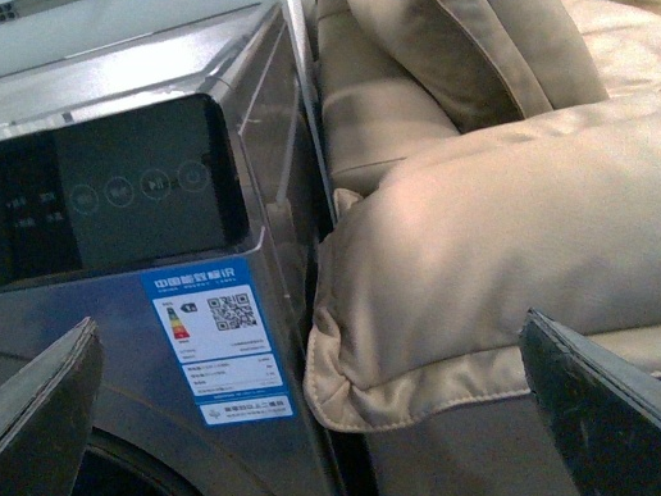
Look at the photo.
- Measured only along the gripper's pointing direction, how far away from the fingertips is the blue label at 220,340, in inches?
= 6.6
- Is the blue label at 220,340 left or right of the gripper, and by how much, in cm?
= left 3.1
